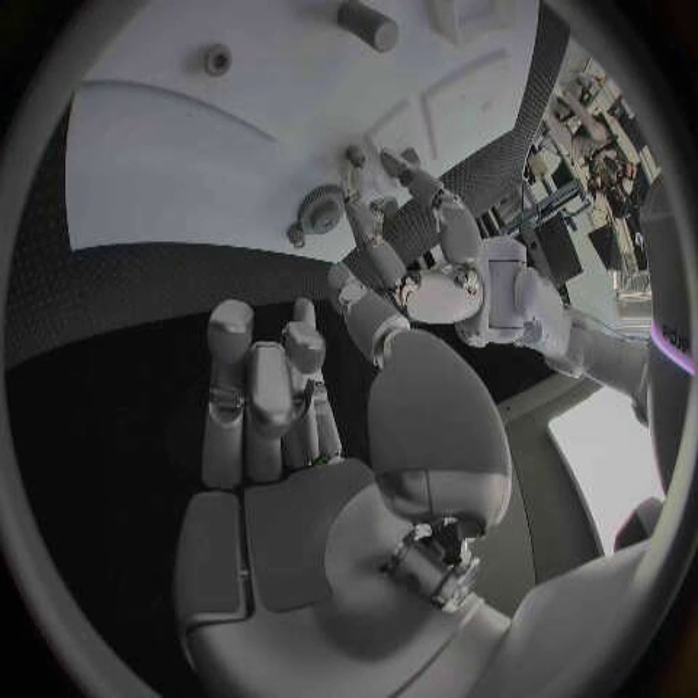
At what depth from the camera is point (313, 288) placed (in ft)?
1.379

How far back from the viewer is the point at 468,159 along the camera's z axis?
0.226 meters

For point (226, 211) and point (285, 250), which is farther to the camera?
point (285, 250)

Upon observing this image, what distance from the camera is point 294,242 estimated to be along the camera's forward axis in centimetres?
21.2

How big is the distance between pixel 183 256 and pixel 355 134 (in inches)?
7.54

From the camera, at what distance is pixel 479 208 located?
446 mm

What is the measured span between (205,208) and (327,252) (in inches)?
8.17

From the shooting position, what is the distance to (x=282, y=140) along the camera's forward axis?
4.47 inches

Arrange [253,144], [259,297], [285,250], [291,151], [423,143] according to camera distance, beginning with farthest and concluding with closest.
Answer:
1. [259,297]
2. [285,250]
3. [423,143]
4. [291,151]
5. [253,144]

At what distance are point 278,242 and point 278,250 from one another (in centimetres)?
1.5

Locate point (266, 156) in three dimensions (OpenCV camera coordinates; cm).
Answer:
(-6.1, -12.3, 12.0)

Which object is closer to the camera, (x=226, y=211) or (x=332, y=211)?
(x=226, y=211)

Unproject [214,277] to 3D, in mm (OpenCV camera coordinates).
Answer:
(-162, -72, 207)

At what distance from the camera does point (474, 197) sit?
0.364 m

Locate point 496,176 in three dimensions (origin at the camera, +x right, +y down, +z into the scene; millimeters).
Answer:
(351, -317, 301)

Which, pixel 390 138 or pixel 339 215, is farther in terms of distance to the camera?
pixel 339 215

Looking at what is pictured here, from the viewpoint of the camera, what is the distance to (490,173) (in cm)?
28.3

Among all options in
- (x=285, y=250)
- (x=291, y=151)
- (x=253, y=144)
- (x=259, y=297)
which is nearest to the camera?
(x=253, y=144)

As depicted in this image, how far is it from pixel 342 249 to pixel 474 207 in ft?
1.391

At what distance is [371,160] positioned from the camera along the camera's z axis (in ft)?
0.567

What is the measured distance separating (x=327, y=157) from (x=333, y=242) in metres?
0.144

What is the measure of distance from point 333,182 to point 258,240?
0.100m

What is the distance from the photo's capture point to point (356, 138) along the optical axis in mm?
141
